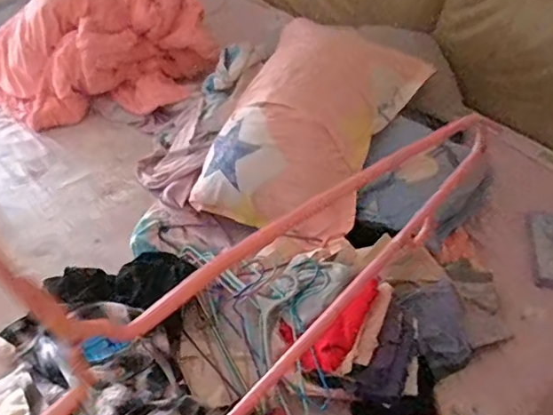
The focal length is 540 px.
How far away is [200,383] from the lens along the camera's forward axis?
989mm

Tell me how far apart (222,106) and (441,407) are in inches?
33.79

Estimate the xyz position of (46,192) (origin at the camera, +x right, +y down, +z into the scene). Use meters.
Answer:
(-0.571, -0.036, 1.329)

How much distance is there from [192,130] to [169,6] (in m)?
0.436

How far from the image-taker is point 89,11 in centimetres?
158.6

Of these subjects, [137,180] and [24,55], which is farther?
[24,55]

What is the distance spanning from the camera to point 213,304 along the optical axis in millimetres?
1127

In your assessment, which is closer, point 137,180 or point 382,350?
point 382,350

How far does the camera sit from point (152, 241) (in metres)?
1.251

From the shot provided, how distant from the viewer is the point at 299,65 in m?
1.259

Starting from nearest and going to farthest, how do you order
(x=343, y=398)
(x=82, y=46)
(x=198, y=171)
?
(x=343, y=398) → (x=198, y=171) → (x=82, y=46)

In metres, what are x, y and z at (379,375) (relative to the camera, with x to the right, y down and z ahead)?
(0.189, 0.312, 0.997)

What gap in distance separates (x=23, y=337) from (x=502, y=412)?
0.936m

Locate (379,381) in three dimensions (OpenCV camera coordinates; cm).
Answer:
(18.9, 32.3, 99.5)

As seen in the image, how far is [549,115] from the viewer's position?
1593 millimetres

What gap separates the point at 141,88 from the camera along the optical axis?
1.615 metres

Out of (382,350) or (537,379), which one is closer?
(382,350)

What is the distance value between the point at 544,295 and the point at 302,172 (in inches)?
24.13

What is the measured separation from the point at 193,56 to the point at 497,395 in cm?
126.0

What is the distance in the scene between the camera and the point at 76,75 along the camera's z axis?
1.564m

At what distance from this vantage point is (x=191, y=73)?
173.4 centimetres

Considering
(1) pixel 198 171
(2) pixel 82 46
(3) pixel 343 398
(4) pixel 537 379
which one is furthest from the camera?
(2) pixel 82 46

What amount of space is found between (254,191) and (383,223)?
28.8 centimetres
